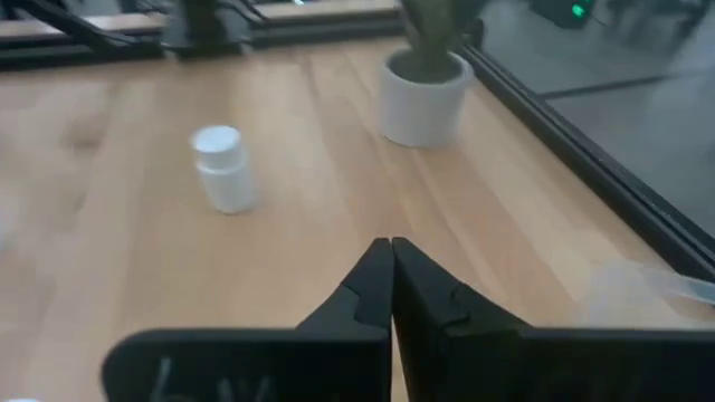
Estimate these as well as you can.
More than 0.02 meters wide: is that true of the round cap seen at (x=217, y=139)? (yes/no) Yes.
